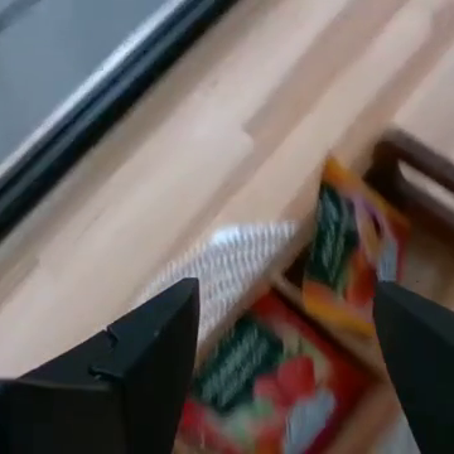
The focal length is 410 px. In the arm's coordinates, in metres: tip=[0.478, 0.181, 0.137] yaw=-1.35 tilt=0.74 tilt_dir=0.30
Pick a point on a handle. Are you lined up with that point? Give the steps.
Handle: at (444, 189)
Where the gripper would land, going straight down: (294, 336)
Error right in the image ≈ 0.065 m
Error up in the image ≈ 0.055 m
Image right, in the arm's axes = (cos(yaw), sin(yaw)) = (cos(-1.35), sin(-1.35)) = (0.219, -0.976)
Image up, in the arm's axes = (-sin(yaw), cos(yaw)) = (0.976, 0.219)
Move = error right × image right + error up × image up = 0.065 × (0.219, -0.976) + 0.055 × (0.976, 0.219) = (0.068, -0.051) m
New position = tip + move = (0.478, 0.181) + (0.068, -0.051) = (0.546, 0.130) m
Length of the move = √(0.068² + (-0.051)²) = 0.085 m
Lined up (within 0.02 m)? 0.085 ≥ 0.02, so no
